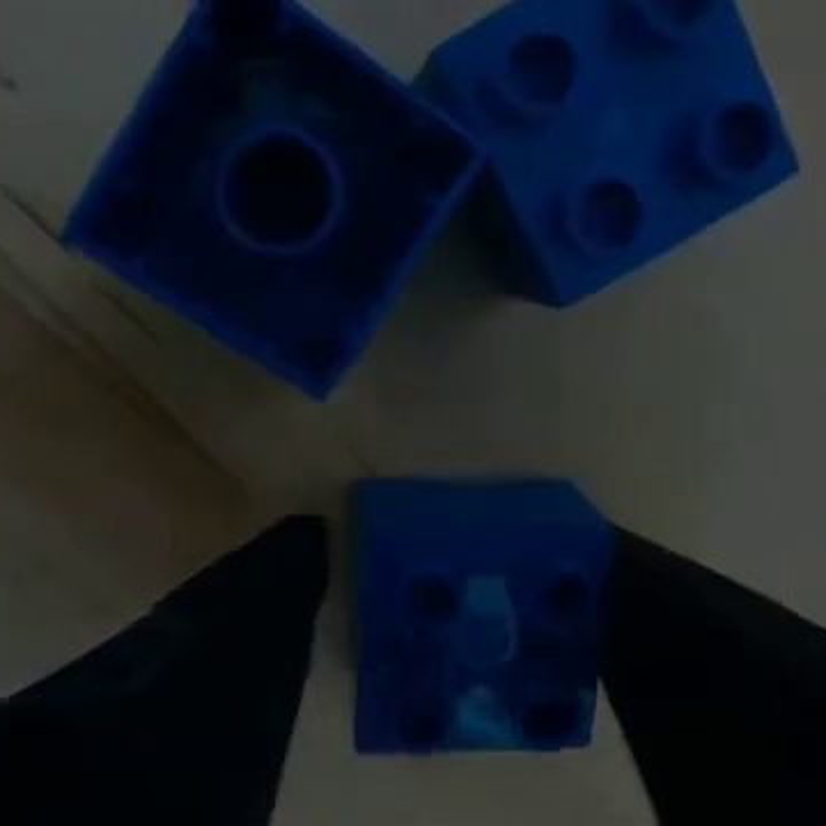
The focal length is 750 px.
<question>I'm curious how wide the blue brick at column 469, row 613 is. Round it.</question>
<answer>3 cm.</answer>
